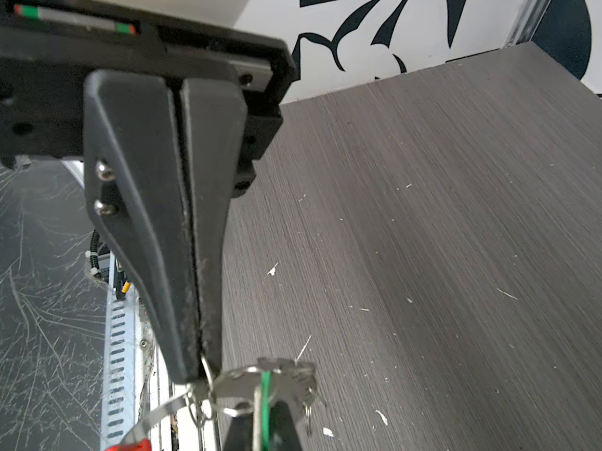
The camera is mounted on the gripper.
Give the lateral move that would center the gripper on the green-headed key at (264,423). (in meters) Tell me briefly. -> 0.002 m to the right, roughly.
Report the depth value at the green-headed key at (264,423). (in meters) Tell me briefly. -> 0.085 m or so.
